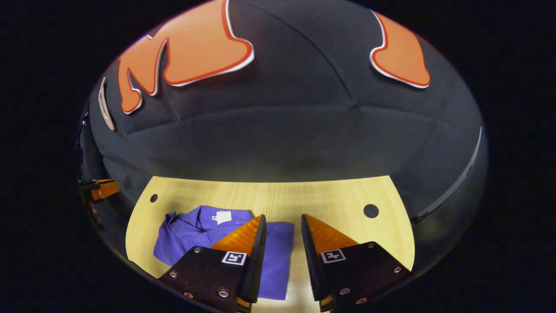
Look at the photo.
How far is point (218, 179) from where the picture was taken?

about 45.4 cm

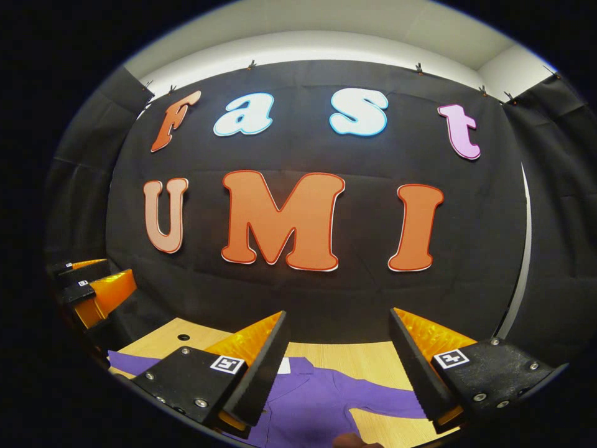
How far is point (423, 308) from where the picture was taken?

about 54.6 cm

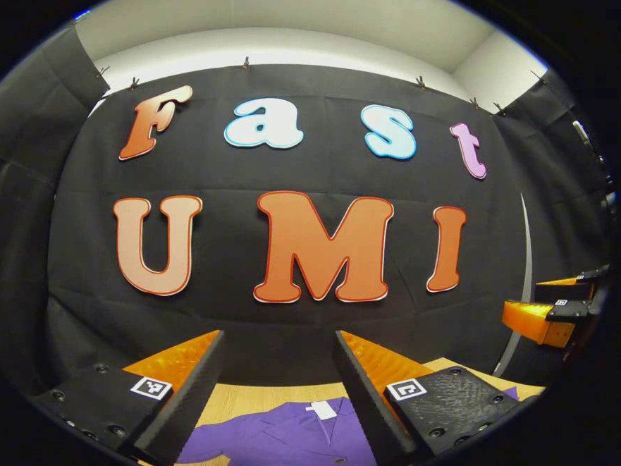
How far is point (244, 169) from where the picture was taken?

about 58.6 cm

